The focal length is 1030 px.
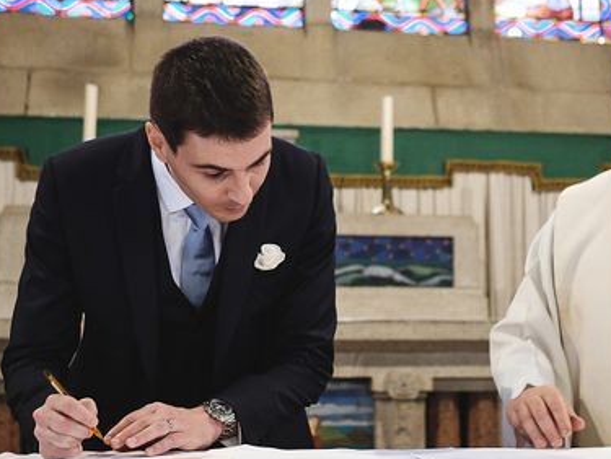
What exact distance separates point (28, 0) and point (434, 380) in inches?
209

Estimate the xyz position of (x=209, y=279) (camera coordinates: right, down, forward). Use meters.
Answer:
(-0.22, 0.11, 2.39)

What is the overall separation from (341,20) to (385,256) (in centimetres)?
377

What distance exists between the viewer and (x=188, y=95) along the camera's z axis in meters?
2.08

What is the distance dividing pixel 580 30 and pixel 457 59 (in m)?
1.30

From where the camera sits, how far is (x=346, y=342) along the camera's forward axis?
199 inches

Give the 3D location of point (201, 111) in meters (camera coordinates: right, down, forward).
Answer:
(-0.21, -0.23, 2.07)

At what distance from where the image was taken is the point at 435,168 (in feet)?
27.9

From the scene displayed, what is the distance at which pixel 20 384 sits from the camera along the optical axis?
7.33 ft

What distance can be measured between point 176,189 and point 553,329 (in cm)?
119

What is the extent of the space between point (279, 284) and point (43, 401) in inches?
22.8

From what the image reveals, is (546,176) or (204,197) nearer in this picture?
(204,197)

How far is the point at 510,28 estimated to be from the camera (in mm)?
9089

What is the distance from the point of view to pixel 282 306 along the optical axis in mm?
2454

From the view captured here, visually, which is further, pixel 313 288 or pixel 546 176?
pixel 546 176

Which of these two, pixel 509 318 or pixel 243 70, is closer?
pixel 243 70

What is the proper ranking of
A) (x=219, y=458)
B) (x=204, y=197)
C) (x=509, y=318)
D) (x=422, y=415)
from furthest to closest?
(x=422, y=415) → (x=509, y=318) → (x=204, y=197) → (x=219, y=458)

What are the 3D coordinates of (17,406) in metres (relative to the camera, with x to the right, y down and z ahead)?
(-0.61, 0.37, 2.22)

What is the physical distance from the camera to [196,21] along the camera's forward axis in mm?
8692

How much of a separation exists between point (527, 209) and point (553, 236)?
5.54 m

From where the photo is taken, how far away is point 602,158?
8.65 m

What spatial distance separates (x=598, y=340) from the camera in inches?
110

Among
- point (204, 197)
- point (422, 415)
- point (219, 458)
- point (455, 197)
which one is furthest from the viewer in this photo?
point (455, 197)
